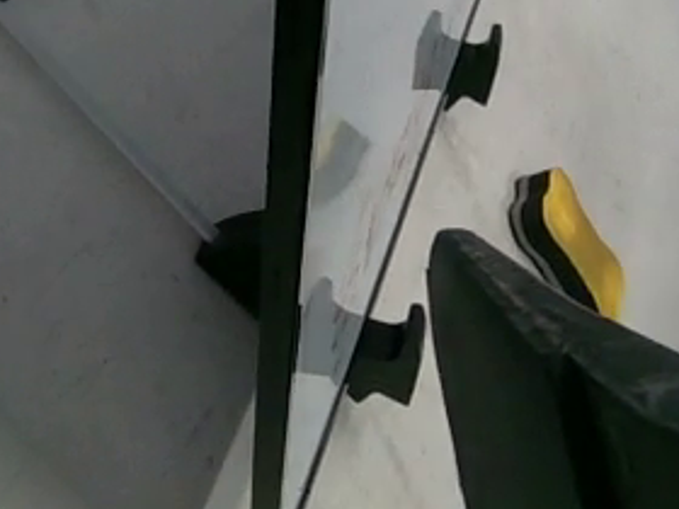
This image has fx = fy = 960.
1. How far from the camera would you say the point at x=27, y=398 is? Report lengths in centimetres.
20.1
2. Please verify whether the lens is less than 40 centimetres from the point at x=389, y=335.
Yes.
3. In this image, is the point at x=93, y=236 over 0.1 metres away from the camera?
Yes.
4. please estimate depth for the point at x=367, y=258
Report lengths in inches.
8.9
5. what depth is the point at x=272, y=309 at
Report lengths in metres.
0.148
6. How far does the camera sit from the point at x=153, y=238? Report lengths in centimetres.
24.1
